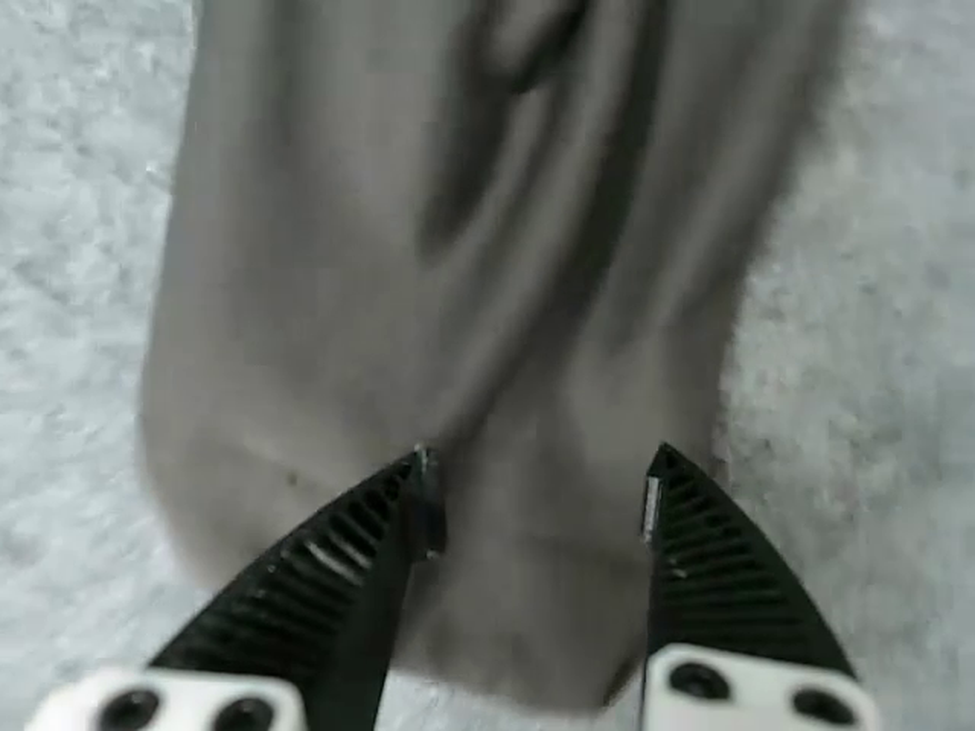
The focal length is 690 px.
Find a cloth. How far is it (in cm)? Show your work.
Position in the image: (465, 224)
Edges: (174, 207), (722, 363)
Size in the image = √((722 - 174)² + (363 - 207)²) = 570 px
Physical size ≈ 12.9 cm
Depth = focal length · physical size / size in the image = 690 · 12.9 / 570 = 15.6 cm
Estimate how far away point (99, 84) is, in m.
0.165
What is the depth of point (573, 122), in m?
0.146
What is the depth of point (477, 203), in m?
0.150
